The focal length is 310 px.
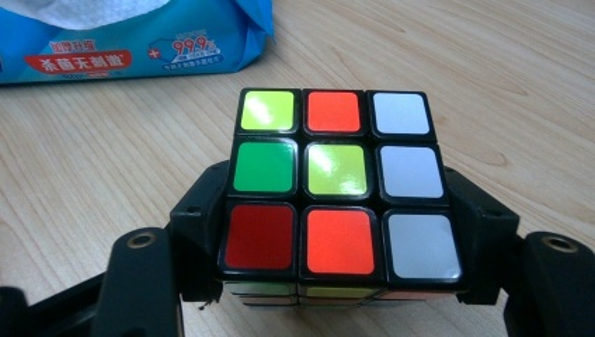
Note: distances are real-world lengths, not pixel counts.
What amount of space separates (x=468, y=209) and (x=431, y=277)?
1.8cm

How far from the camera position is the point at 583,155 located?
6.87 inches

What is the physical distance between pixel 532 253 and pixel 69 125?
23.0cm

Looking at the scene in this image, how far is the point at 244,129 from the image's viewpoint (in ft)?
0.246

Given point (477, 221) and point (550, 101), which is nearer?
point (477, 221)

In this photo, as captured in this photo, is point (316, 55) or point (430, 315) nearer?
point (430, 315)

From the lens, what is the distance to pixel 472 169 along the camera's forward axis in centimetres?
16.9

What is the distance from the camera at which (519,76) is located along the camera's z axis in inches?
8.32

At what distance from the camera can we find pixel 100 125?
7.33 inches

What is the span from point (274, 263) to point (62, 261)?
0.441 ft

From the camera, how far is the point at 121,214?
0.154 meters

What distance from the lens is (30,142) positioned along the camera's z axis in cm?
17.9

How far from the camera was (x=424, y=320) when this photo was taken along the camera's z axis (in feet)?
0.419

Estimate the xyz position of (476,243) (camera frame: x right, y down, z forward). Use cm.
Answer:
(3.8, 1.6, 6.4)

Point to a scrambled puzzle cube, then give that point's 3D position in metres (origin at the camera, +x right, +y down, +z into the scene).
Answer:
(337,187), at (0.009, 0.004, 0.066)

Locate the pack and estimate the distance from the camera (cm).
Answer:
[132, 42], 17.9 cm

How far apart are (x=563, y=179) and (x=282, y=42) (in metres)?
0.198

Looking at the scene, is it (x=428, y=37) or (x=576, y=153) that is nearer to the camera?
(x=576, y=153)

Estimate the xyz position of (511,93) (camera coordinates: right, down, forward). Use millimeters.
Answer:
(144, -51, 202)
